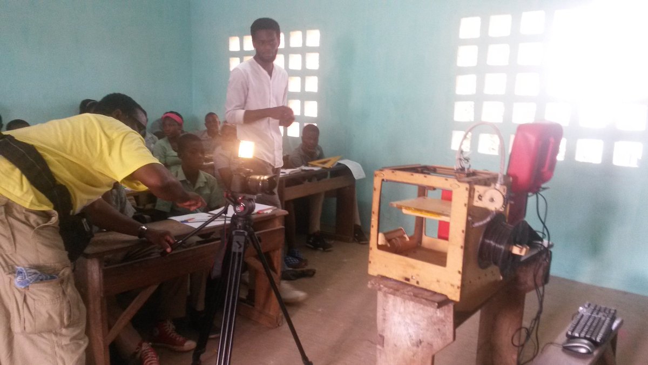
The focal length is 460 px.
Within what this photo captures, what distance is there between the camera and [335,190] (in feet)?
13.7

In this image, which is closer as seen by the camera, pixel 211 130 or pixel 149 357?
pixel 149 357

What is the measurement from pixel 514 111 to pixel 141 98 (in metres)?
3.80

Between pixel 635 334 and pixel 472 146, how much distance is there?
1.63 m

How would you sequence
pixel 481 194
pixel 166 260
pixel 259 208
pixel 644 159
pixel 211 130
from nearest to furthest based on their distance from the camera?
pixel 481 194, pixel 166 260, pixel 259 208, pixel 644 159, pixel 211 130

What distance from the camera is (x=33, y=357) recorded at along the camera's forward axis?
1.36 m

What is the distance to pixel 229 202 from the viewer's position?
5.56 feet

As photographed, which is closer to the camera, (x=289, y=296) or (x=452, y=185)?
(x=452, y=185)

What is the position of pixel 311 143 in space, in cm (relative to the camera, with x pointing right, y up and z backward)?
(-11, 36, -412)

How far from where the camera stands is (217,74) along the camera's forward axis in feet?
16.9

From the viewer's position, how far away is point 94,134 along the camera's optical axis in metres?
1.36

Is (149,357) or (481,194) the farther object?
(149,357)

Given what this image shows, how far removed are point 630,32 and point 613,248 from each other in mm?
1405

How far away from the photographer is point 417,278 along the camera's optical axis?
137cm

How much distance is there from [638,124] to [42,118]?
484cm

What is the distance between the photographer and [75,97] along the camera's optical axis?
4480 mm

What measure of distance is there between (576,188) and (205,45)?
4069 millimetres

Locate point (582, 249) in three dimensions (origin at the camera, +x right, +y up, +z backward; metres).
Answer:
(1.81, -0.47, -3.21)

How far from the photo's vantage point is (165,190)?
4.58ft

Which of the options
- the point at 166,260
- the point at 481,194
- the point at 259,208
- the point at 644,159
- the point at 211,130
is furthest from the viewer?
the point at 211,130

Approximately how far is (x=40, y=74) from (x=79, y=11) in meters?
0.73

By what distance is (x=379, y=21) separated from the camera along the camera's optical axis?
3900 mm

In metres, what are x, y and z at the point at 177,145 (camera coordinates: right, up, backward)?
(-0.91, 0.23, -2.85)
